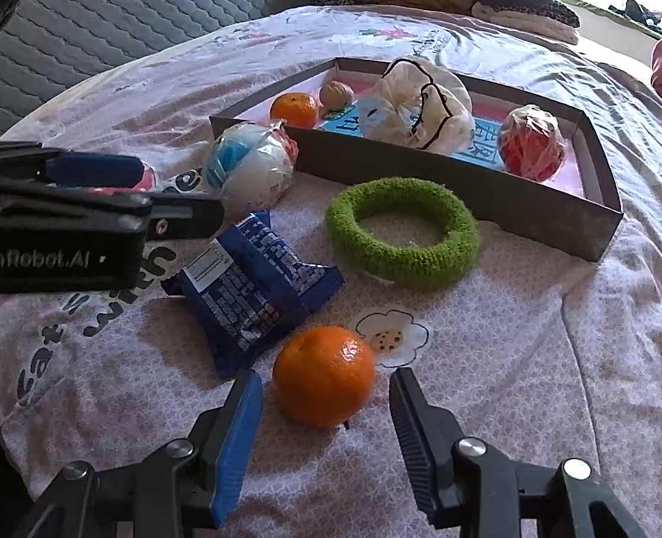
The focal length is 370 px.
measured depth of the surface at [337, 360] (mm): 122
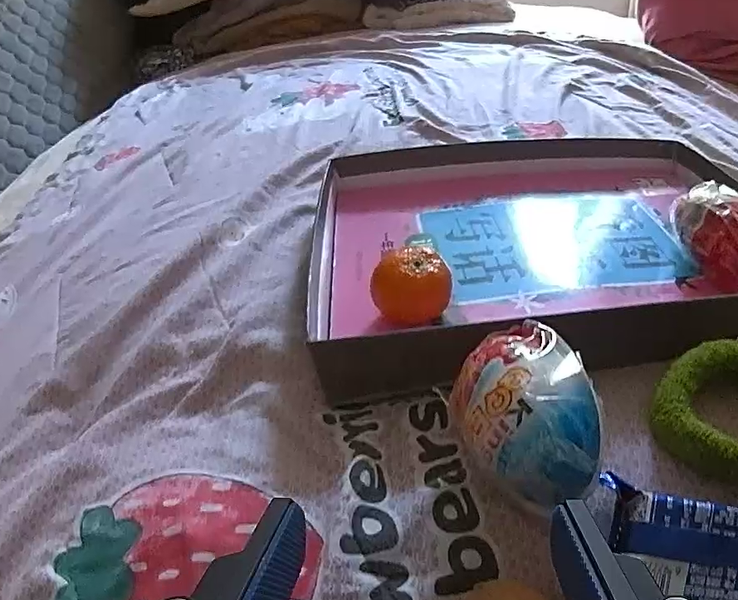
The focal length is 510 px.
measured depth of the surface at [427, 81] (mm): 625
